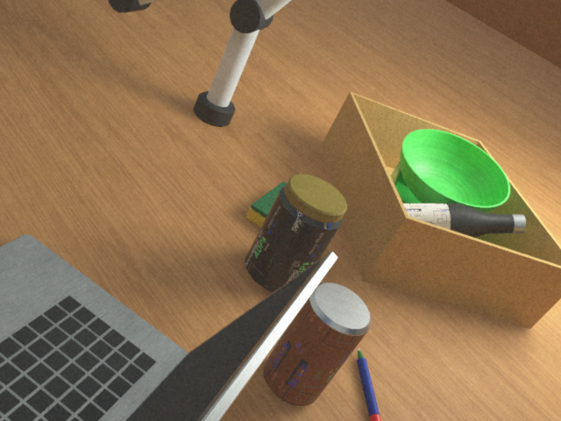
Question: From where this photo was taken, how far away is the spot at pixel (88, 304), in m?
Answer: Roughly 0.553 m

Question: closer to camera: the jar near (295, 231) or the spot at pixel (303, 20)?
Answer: The jar near (295, 231)

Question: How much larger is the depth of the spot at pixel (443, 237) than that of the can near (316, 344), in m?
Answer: Roughly 0.245 m

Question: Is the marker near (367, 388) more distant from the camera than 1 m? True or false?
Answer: False

